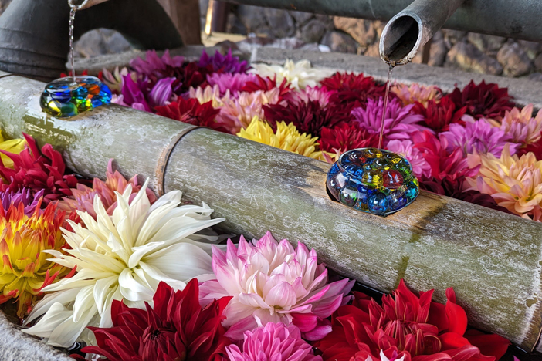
Give me the depth of the pink dahlia near (274,288). Report lengths in cm. Leave out the unit.
Answer:
50.5
Is the cream colored dahlia near (123,261) or the pink dahlia near (274,288) the larger object?
Answer:
cream colored dahlia
Quick one: depth of the cream colored dahlia near (123,261) in cm? Leave out the unit.
Answer:
57.3
Determine the length of the small glass bowl with marbles near (373,181). Report lengths in cm. Leave out the unit.
Answer:
8.7
